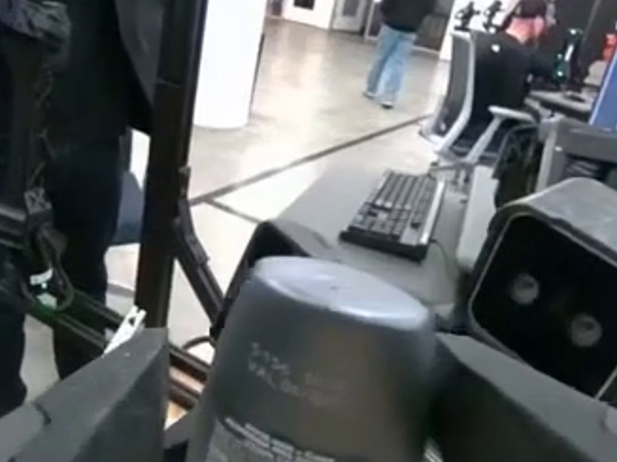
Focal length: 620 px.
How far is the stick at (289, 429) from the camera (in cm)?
9.6
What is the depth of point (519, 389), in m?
0.08
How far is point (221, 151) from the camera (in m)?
4.39
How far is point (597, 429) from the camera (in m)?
0.07
